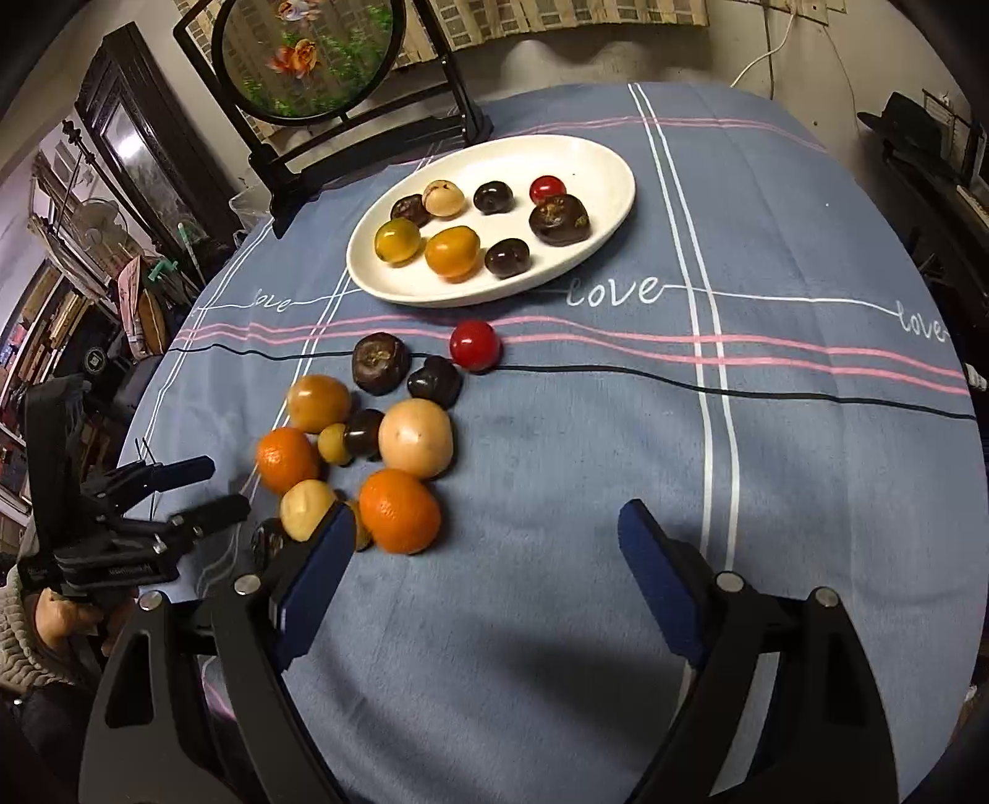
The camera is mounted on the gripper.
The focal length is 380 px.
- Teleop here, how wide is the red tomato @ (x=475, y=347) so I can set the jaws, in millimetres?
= 31
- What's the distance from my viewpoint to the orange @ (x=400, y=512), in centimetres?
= 16.6
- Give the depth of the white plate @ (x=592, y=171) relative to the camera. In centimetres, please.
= 29.2
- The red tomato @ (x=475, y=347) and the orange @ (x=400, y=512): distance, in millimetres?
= 106
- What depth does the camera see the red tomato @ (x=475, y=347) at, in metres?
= 0.222
